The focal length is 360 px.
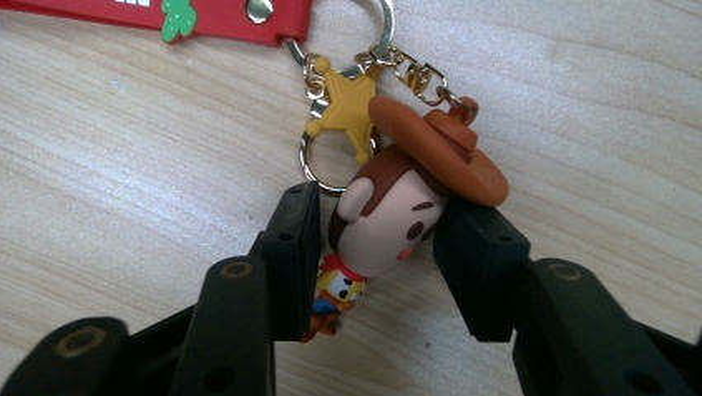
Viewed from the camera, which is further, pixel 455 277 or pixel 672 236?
pixel 672 236

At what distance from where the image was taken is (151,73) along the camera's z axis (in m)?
0.10

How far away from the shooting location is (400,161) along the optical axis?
0.08 metres

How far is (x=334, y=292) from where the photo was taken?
8.9 cm

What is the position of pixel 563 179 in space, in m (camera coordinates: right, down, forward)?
(0.064, -0.005, 0.108)

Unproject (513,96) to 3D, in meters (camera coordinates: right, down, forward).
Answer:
(0.047, -0.030, 0.105)

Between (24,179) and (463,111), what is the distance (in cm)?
12.8

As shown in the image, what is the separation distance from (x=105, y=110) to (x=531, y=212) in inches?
5.15

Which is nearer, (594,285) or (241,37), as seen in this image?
(594,285)

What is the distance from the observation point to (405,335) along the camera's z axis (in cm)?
11.4

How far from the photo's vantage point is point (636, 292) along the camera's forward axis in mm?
112

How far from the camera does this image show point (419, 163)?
0.08 metres

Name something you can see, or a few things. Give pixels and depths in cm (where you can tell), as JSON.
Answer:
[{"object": "yellow star", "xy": [351, 106], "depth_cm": 10.2}, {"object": "red strap", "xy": [204, 14]}]

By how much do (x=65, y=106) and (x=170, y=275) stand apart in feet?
0.19

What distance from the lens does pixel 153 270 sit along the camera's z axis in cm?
11.1

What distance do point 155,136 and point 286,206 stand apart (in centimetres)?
5.4

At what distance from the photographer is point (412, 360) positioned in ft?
0.38
